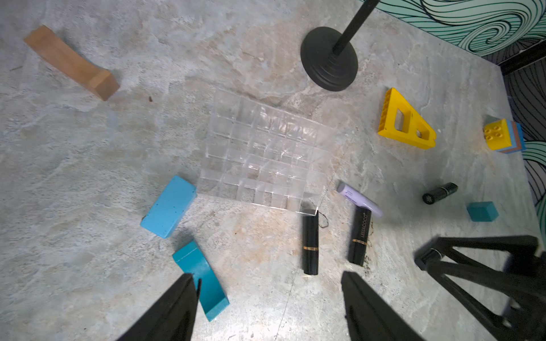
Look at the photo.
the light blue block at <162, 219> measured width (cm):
3.0
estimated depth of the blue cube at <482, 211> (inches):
14.8
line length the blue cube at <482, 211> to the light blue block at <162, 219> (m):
0.561
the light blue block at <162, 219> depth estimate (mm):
195
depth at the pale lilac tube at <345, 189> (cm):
29.3
